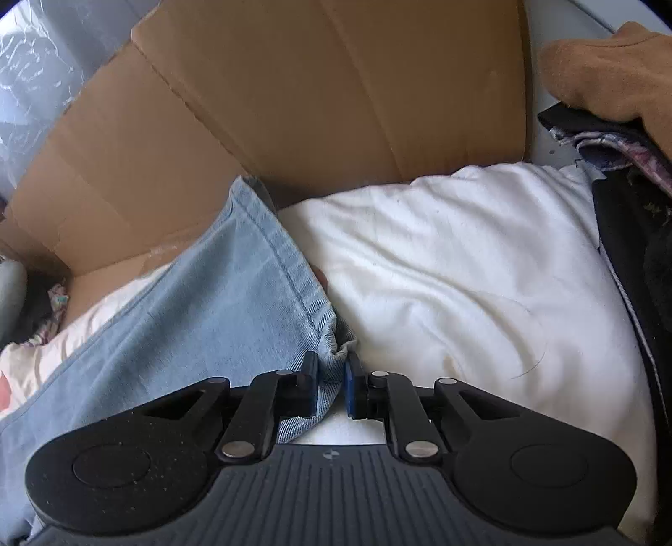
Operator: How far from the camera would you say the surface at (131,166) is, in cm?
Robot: 23.6 cm.
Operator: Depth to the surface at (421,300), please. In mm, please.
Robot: 173 mm.
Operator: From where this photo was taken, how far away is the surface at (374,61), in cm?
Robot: 14.5 cm.
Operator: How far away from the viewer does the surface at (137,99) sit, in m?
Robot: 0.173 m.
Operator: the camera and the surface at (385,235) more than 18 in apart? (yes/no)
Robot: No.
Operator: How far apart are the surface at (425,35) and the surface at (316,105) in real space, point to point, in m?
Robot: 0.082 m.
